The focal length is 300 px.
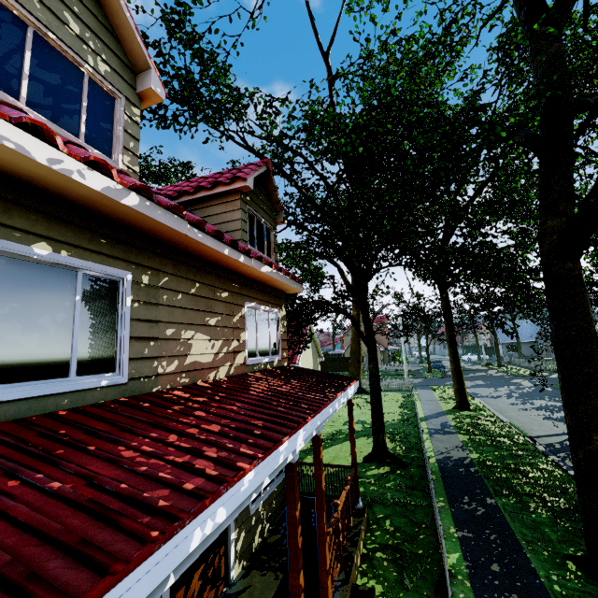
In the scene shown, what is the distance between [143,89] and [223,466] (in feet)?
16.4

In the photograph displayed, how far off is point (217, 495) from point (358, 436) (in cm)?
1391

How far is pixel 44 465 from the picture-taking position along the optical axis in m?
2.02

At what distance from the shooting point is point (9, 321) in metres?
2.70

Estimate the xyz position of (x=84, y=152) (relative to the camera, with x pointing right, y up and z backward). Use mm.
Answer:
(-2135, 1456, -2977)

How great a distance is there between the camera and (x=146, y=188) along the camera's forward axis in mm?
3588

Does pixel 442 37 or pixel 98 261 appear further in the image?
pixel 442 37

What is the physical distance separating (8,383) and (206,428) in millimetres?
1766

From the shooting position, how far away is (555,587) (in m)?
5.41

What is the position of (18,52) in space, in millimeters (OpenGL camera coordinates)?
(-2797, 2453, -2979)

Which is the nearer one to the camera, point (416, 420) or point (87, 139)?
point (87, 139)

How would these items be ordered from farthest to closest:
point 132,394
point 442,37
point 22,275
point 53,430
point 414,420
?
1. point 414,420
2. point 442,37
3. point 132,394
4. point 22,275
5. point 53,430

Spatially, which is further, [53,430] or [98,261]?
[98,261]

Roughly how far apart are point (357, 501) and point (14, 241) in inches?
327

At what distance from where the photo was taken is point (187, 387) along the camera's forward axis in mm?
4543

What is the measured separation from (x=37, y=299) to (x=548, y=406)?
2563 centimetres

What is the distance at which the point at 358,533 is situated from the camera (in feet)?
21.2

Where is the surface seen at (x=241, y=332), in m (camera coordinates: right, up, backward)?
(-1.24, -0.72, -6.47)

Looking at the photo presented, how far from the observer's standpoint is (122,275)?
12.5 ft

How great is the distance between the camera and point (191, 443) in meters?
2.69

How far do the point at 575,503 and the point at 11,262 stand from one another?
41.3 ft

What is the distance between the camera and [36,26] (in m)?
3.13

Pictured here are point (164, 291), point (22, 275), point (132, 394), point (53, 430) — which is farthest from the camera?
point (164, 291)
